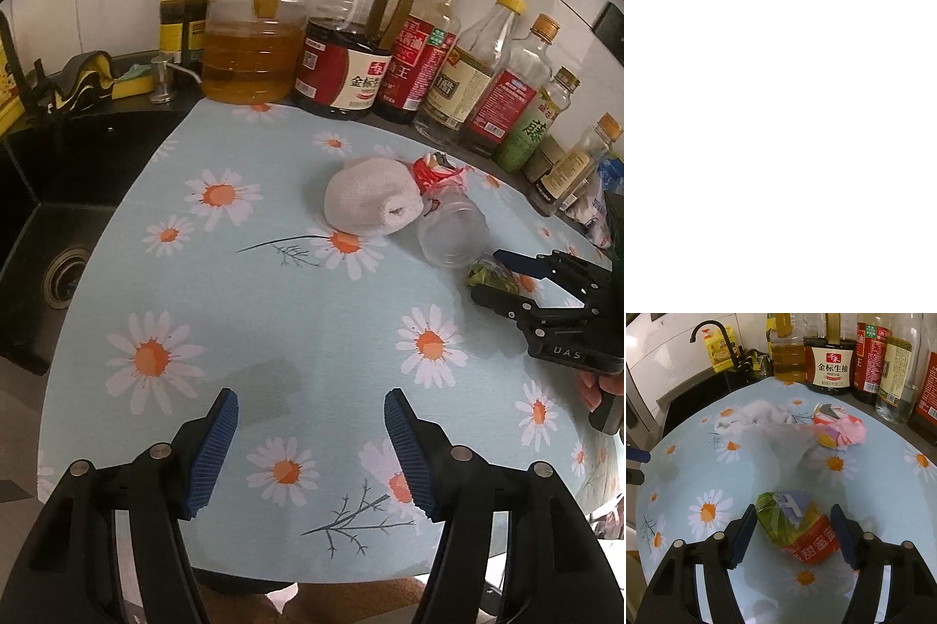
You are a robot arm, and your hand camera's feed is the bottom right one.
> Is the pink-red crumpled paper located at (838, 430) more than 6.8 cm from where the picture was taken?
yes
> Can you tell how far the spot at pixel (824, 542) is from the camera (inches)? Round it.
4
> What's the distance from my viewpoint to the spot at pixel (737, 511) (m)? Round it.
0.14
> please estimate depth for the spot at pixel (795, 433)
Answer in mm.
119
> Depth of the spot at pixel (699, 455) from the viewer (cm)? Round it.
20
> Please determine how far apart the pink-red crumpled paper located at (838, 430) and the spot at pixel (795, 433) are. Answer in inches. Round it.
2
